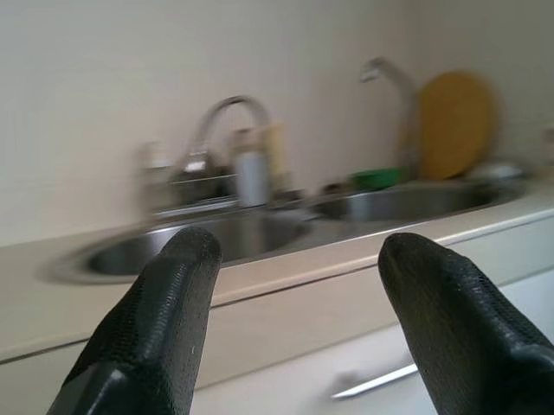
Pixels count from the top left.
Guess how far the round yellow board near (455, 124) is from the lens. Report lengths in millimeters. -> About 887 millimeters.
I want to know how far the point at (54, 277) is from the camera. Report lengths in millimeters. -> The camera is 451 millimeters from the point at (54, 277).
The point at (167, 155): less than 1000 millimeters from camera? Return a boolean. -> true
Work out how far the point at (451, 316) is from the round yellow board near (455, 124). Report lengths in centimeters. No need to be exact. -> Roughly 95 centimeters in a straight line.
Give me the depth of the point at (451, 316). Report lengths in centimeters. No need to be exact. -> Roughly 7 centimeters.
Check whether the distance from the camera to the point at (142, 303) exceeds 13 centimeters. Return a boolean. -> false
